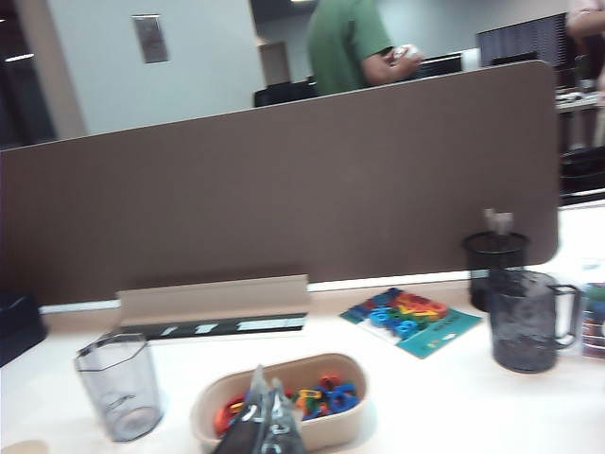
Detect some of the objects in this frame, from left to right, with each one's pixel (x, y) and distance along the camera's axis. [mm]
1. gray transparent mug: [117, 374]; 468 mm
2. beige plastic container: [337, 428]; 423 mm
3. colorful letter magnet pack: [419, 325]; 620 mm
4. black mesh pen holder: [486, 252]; 617 mm
5. gray transparent mug: [521, 304]; 477 mm
6. computer monitor: [546, 37]; 3373 mm

